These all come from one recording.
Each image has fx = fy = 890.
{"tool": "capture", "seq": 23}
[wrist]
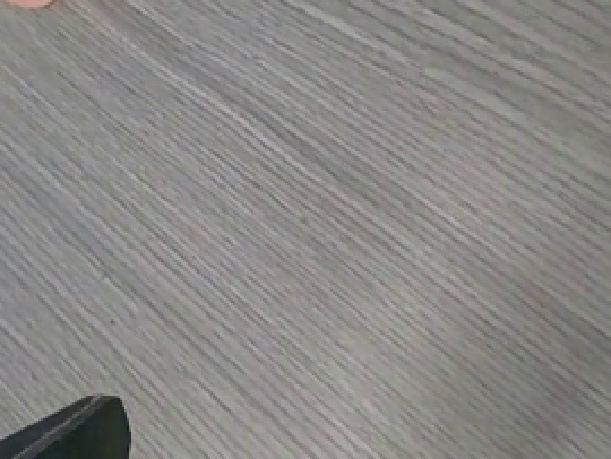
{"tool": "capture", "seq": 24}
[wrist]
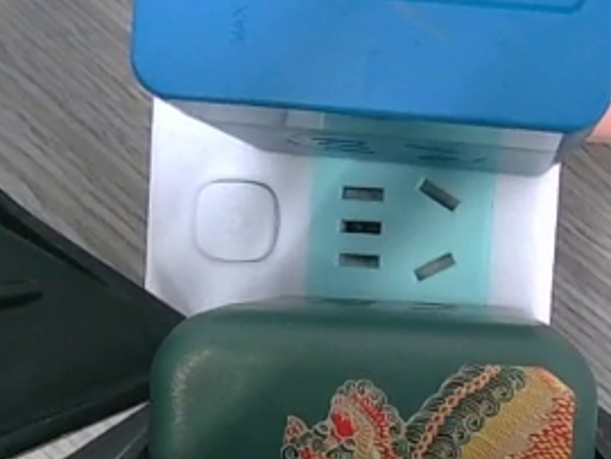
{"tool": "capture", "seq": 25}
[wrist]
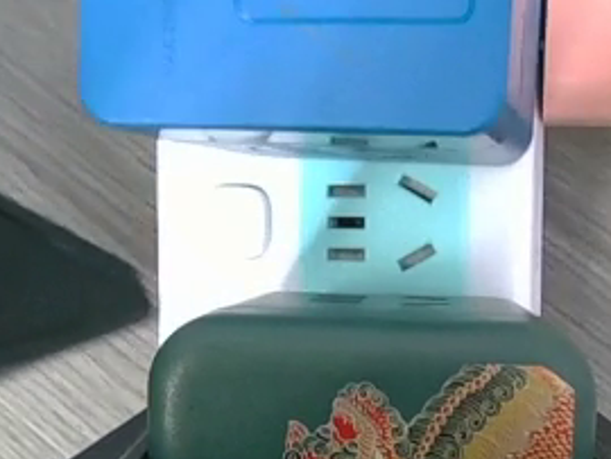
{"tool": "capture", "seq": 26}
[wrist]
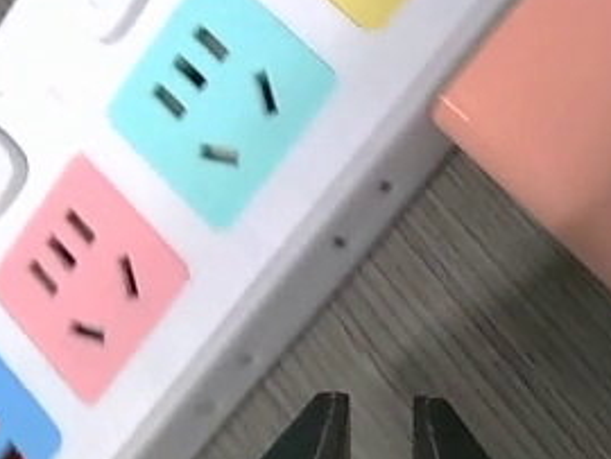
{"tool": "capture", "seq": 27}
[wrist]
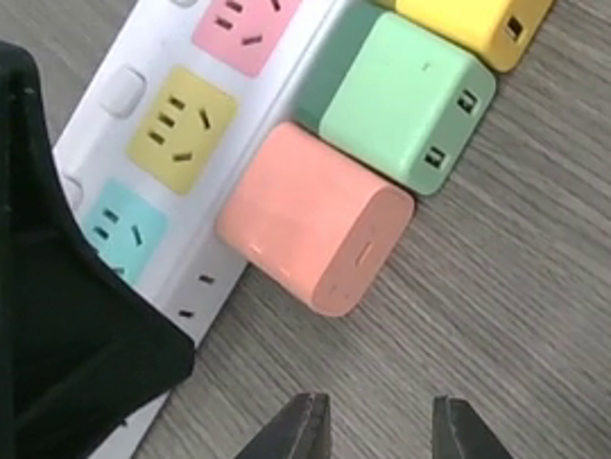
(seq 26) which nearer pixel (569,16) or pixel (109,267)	pixel (569,16)
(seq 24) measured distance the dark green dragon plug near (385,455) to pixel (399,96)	0.043 m
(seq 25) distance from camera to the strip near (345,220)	0.165 m
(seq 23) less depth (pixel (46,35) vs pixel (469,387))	pixel (469,387)
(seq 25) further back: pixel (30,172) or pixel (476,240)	pixel (30,172)
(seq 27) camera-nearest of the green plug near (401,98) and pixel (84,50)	the green plug near (401,98)
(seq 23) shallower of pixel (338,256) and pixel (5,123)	pixel (338,256)
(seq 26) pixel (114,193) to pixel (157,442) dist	0.046 m
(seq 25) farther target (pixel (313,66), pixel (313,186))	pixel (313,186)
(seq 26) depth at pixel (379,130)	0.142 m
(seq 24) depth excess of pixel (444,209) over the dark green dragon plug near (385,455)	0.058 m
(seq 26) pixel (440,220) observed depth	0.168 m
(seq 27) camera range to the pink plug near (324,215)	0.250 m
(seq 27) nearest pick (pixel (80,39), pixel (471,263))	pixel (471,263)
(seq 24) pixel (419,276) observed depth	0.163 m
